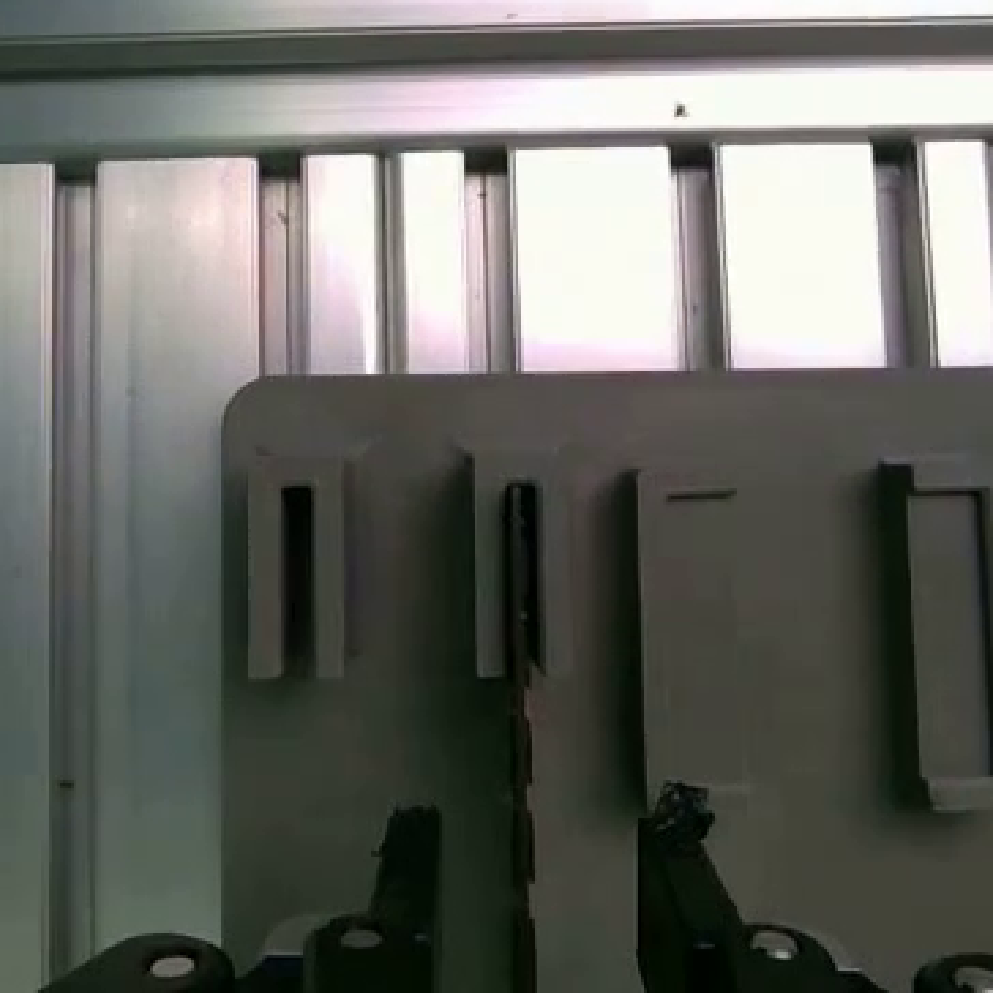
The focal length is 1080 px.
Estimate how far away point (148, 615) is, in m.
0.197
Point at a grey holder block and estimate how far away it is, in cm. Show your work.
Location: (950, 508)
Edge pixels: (944, 456), (967, 812)
Apparent span = sqrt((967 - 944)^2 + (812 - 456)^2) = 357 px
Real span ≈ 6.0 cm
Depth = focal length * real span / apparent span = 1080 * 6.0 / 357 = 18.2 cm
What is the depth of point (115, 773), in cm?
19.6
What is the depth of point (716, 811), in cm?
18.9
